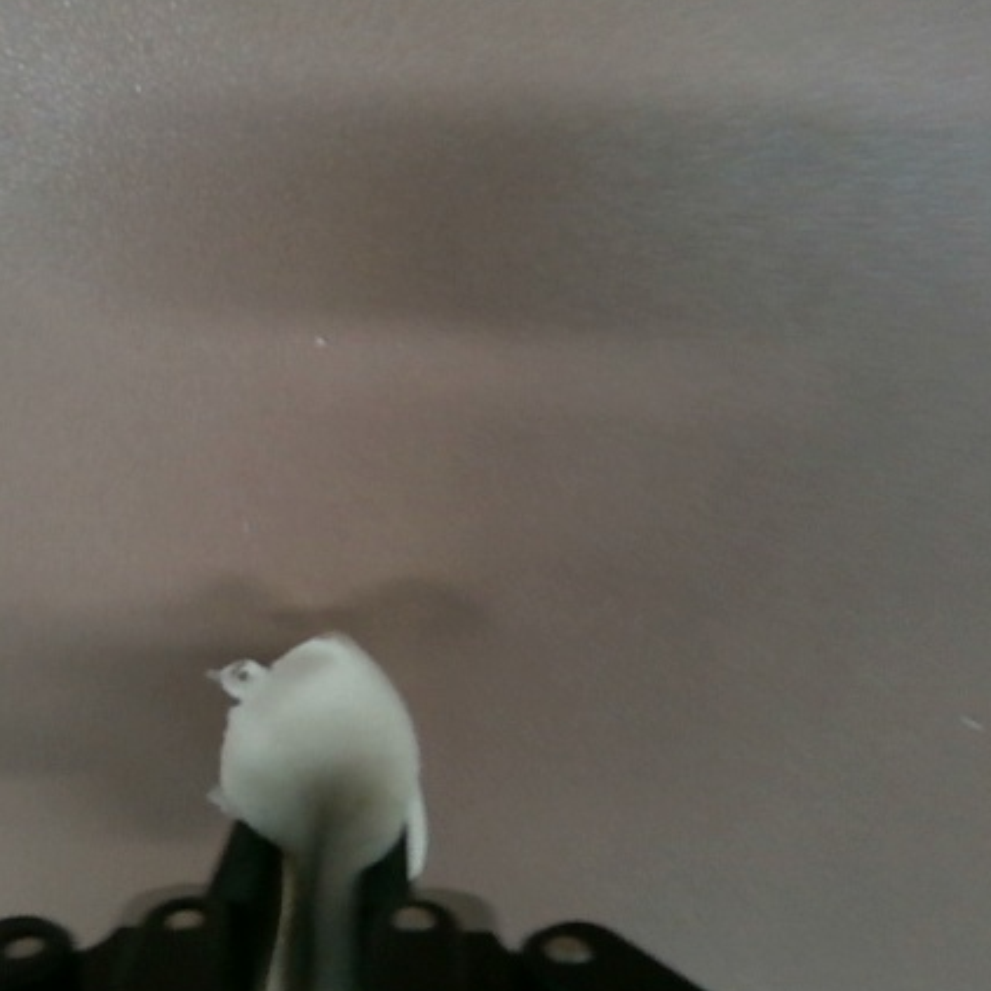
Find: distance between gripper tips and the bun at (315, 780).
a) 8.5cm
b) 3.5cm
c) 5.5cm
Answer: b)
